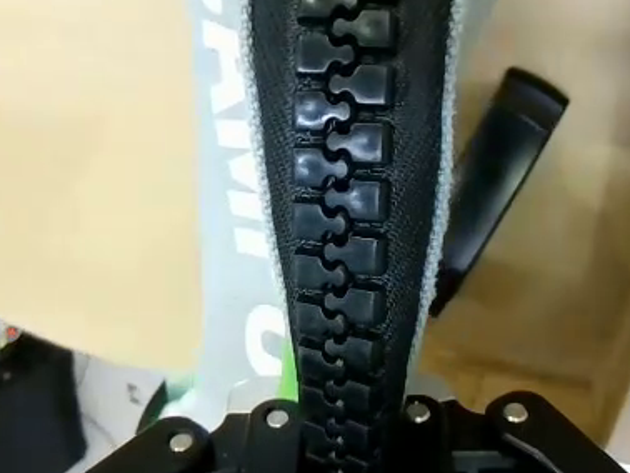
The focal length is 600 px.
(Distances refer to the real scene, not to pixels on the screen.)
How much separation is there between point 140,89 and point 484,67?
0.155 metres

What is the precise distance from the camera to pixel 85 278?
0.934ft

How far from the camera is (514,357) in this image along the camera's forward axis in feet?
1.006

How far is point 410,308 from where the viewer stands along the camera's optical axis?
0.089 metres

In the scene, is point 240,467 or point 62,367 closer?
point 240,467

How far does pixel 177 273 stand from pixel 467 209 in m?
0.130

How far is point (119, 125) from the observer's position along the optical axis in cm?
25.3

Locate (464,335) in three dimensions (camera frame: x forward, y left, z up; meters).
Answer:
(0.316, -0.080, -0.053)

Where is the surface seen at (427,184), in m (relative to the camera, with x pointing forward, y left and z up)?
(0.084, -0.016, 0.007)

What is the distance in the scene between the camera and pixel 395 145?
0.263 feet

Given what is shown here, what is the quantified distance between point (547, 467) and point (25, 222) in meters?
0.270

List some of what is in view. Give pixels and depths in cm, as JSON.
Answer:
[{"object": "grey zip pencil case", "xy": [349, 100], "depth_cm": 7.8}]

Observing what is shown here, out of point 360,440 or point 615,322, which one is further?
point 615,322

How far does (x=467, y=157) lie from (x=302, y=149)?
0.177 metres

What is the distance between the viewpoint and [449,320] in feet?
1.038

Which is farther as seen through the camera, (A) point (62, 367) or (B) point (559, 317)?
(A) point (62, 367)

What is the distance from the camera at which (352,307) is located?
87 mm

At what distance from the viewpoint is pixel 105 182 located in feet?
0.868
